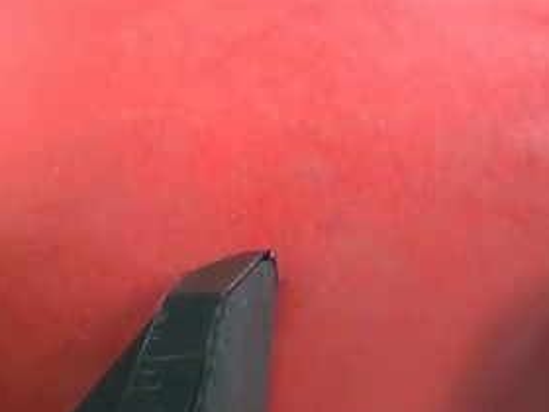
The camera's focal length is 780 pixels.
Prompt: What's the z-distance of the spot at pixel (59, 301) from the camera?
Response: 11.2 cm

Prompt: Give me the depth of the spot at pixel (414, 230).
Response: 11.5 cm

Prompt: Can you estimate how far the spot at pixel (512, 350) is from the spot at pixel (506, 124)?
Response: 3.8 cm

